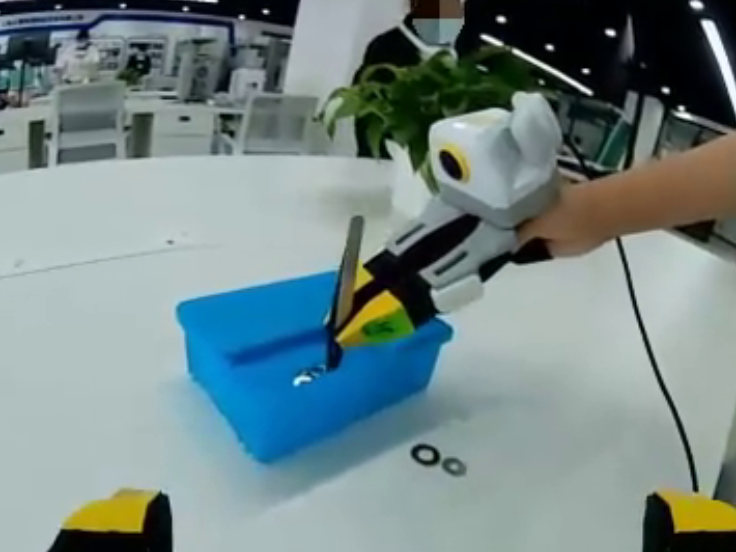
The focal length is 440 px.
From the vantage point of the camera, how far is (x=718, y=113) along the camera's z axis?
147.49 inches

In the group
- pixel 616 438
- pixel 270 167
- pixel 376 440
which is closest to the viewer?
pixel 376 440

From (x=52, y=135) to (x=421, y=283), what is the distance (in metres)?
2.56

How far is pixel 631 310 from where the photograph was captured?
1.861 feet

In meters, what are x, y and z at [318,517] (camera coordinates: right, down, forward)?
(-0.028, 0.127, 0.205)

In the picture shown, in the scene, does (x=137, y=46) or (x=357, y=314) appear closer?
(x=357, y=314)

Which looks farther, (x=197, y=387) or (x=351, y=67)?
(x=351, y=67)

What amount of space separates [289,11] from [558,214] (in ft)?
20.07

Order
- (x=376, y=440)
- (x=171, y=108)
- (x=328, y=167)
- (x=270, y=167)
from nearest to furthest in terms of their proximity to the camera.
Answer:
(x=376, y=440), (x=270, y=167), (x=328, y=167), (x=171, y=108)

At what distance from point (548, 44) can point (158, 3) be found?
5.04 metres

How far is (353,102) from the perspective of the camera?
70.8 centimetres

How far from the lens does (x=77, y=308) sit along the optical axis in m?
0.34

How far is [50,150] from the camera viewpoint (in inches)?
75.33

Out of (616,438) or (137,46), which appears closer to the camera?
(616,438)

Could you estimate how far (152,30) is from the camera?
15.398 ft

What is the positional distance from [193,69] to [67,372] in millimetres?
3399

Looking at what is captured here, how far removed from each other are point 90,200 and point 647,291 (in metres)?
0.97

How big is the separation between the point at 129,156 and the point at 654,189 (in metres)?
2.93

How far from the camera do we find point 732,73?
10.594 ft

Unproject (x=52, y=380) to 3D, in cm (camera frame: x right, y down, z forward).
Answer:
(-23.1, 7.0, 25.0)

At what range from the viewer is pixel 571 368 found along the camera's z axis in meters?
0.39

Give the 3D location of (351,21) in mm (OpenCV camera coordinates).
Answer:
(-164, -1971, 2991)

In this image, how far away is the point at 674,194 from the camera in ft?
0.81
